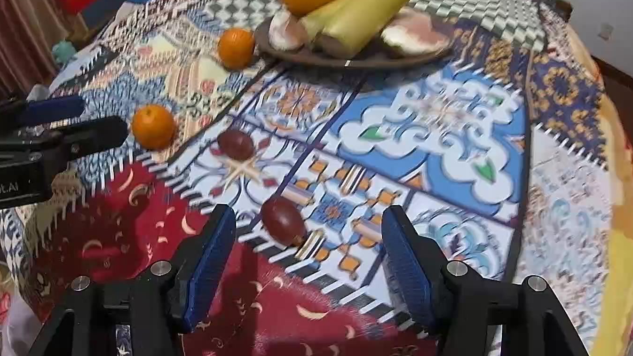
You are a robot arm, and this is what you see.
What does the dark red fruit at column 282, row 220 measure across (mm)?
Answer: Approximately 19 mm.
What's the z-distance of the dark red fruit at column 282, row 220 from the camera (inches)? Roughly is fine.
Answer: Approximately 6 in.
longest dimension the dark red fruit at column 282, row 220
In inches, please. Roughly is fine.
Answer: Approximately 1 in.
